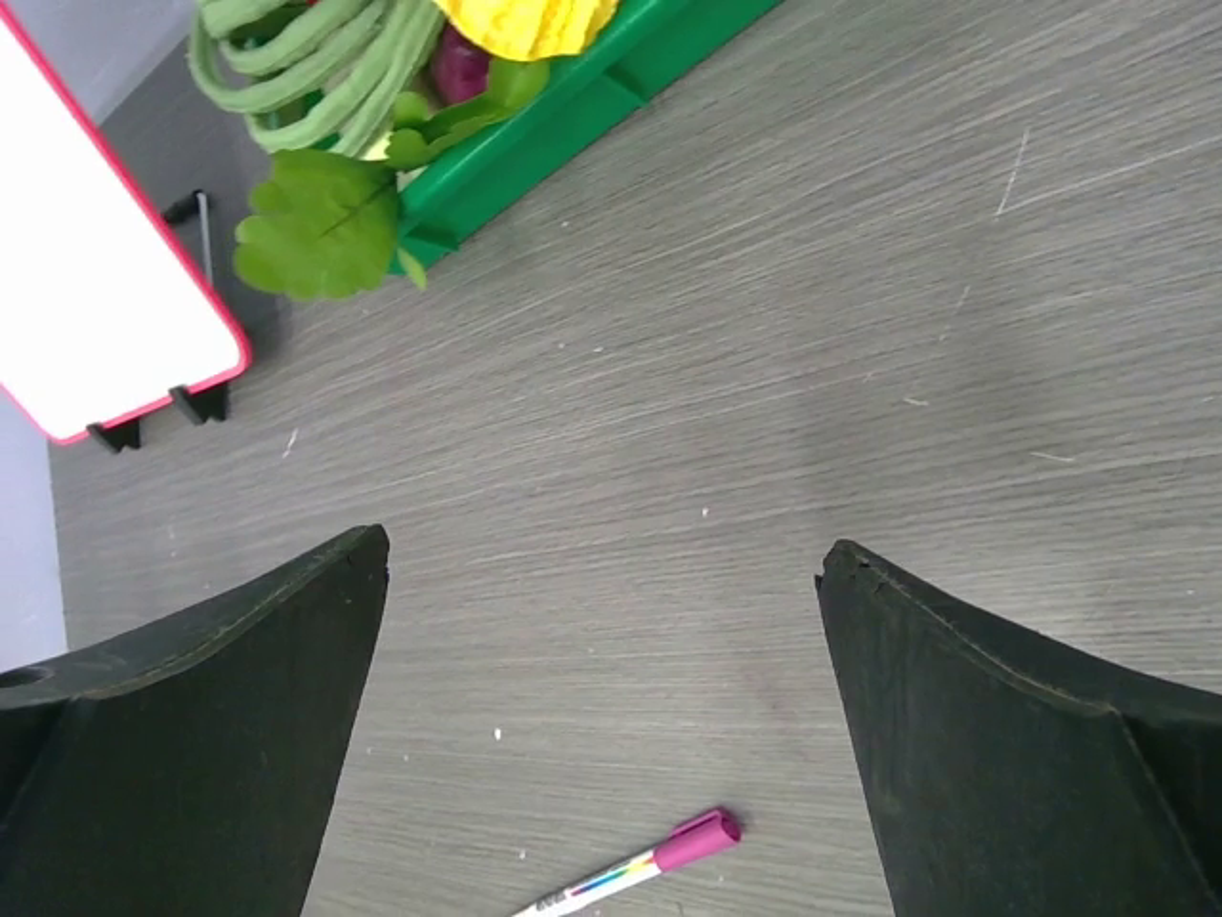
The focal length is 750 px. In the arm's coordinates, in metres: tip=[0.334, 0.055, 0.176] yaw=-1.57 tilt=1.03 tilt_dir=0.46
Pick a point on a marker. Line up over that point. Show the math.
Marker: pixel (715, 831)
Spot straight below the gripper: (859, 510)
Offset right in the image ≈ -0.057 m
Offset up in the image ≈ -0.135 m
Image right, in the arm's axes = (cos(yaw), sin(yaw)) = (cos(-1.57), sin(-1.57)) = (0.001, -1.000)
Image up, in the arm's axes = (-sin(yaw), cos(yaw)) = (1.000, 0.001)
Move = offset right × image right + offset up × image up = -0.057 × (0.001, -1.000) + (-0.135) × (1.000, 0.001) = (-0.135, 0.057) m
Goal = tip + move = (0.334, 0.055) + (-0.135, 0.057) = (0.199, 0.112) m
Length of the move = √((-0.135)² + 0.057²) = 0.147 m
Lined up before the move (within 0.02 m)? 0.147 ≥ 0.02, so no
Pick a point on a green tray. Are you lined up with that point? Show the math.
Green tray: pixel (655, 39)
Spot straight below the gripper: (859, 510)
Offset right in the image ≈ -0.065 m
Offset up in the image ≈ 0.179 m
Image right, in the arm's axes = (cos(yaw), sin(yaw)) = (cos(-1.57), sin(-1.57)) = (0.001, -1.000)
Image up, in the arm's axes = (-sin(yaw), cos(yaw)) = (1.000, 0.001)
Move = offset right × image right + offset up × image up = -0.065 × (0.001, -1.000) + 0.179 × (1.000, 0.001) = (0.179, 0.065) m
Goal = tip + move = (0.334, 0.055) + (0.179, 0.065) = (0.513, 0.120) m
Length of the move = √(0.179² + 0.065²) = 0.190 m
Lined up (within 0.02 m)? 0.190 ≥ 0.02, so no
